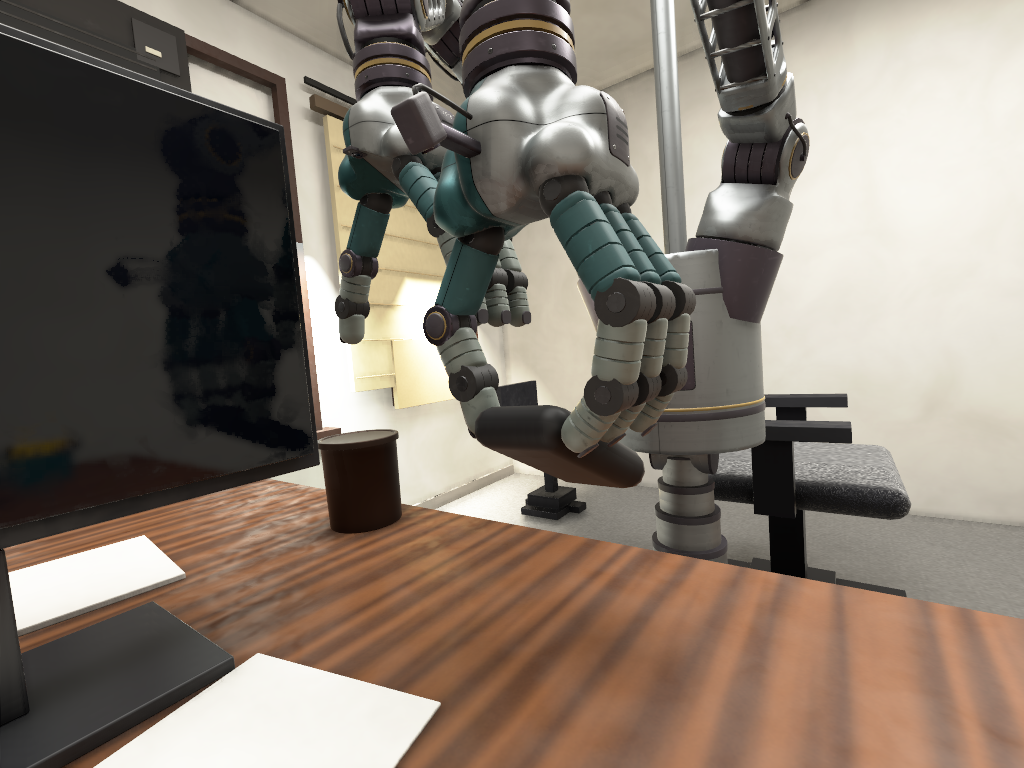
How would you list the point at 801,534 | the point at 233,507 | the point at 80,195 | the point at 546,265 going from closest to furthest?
1. the point at 80,195
2. the point at 233,507
3. the point at 801,534
4. the point at 546,265

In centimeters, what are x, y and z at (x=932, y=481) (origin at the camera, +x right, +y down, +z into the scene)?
(211.0, 48.9, 230.7)

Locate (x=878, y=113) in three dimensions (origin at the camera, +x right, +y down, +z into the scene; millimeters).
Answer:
(1823, -1345, 2287)

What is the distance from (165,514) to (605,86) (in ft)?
11.048

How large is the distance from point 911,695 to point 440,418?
9.670 ft

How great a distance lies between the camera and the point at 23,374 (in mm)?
306

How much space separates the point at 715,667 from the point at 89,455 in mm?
476

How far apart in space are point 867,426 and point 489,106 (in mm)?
2896

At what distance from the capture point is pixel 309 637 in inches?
15.95

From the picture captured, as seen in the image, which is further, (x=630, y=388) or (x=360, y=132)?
(x=360, y=132)

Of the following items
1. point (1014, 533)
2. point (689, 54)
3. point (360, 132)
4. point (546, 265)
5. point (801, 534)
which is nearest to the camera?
point (360, 132)

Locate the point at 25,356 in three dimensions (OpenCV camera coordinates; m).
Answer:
(-0.325, -0.018, 0.307)

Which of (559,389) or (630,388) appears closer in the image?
(630,388)

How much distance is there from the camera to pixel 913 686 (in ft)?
0.977

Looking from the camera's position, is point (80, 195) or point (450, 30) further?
point (450, 30)

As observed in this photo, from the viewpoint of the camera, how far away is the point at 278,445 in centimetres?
44.4

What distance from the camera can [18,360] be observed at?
0.305 metres

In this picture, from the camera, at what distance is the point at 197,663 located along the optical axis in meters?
0.361

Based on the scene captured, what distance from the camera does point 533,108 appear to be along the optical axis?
0.970ft

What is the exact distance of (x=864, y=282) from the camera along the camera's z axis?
7.820 ft

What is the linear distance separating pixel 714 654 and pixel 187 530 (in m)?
0.757

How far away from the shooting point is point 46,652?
39.3 centimetres

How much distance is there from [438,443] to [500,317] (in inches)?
108.59
